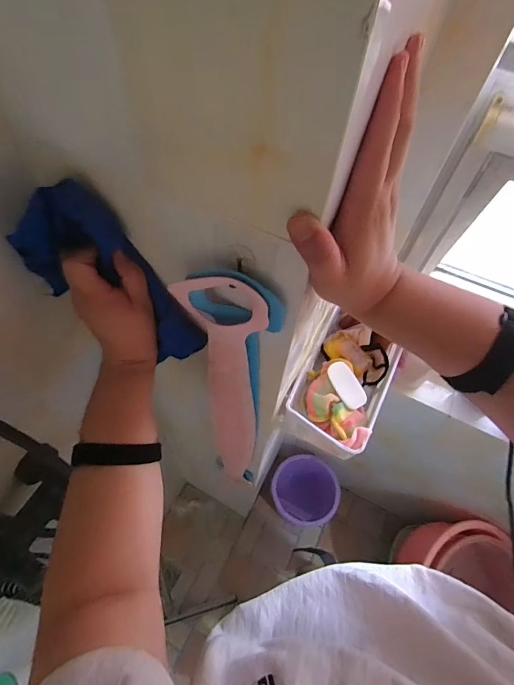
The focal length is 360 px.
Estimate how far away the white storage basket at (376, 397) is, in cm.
61.2
